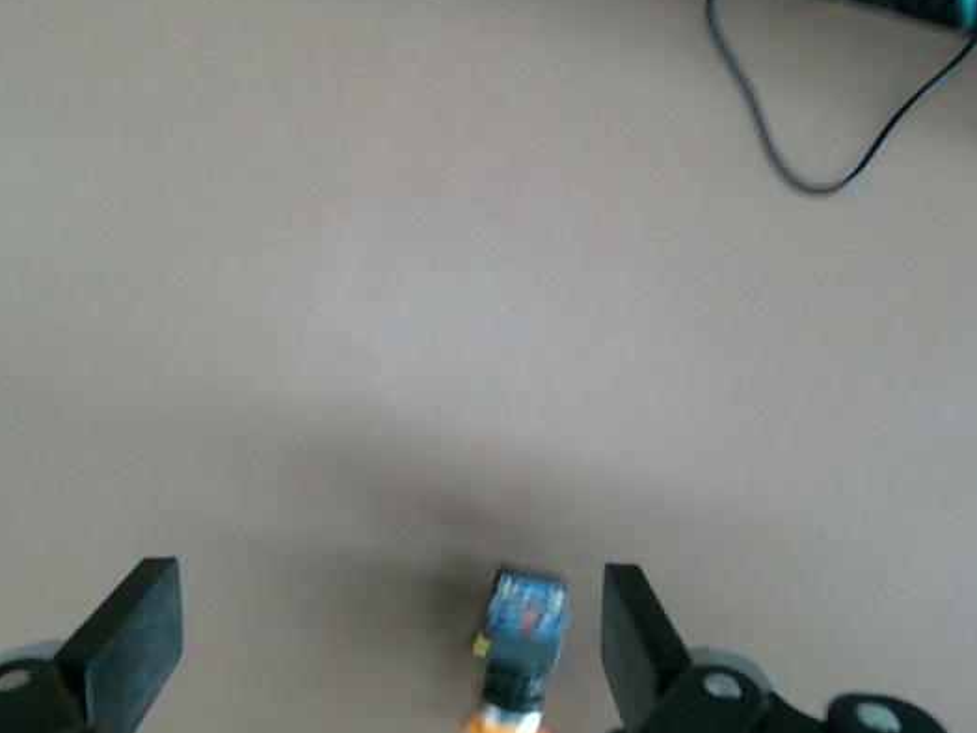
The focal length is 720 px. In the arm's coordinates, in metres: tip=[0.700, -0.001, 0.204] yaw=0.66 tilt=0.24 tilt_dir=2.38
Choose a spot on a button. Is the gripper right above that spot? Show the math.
Button: pixel (518, 653)
Where the gripper would land: (436, 485)
Gap right in the image: about 0.037 m
Gap up in the image: about -0.073 m
Image right, in the arm's axes = (cos(yaw), sin(yaw)) = (cos(0.66), sin(0.66)) = (0.790, 0.613)
Image up, in the arm's axes = (-sin(yaw), cos(yaw)) = (-0.613, 0.790)
Move = gap right * image right + gap up * image up = 0.037 * (0.790, 0.613) + (-0.073) * (-0.613, 0.790) = (0.074, -0.035) m
New position = tip + move = (0.700, -0.001) + (0.074, -0.035) = (0.774, -0.036) m
Distance to move = sqrt(0.074^2 + (-0.035)^2) = 0.082 m
Lined up (within 0.02 m)? 0.082 >= 0.02, so no
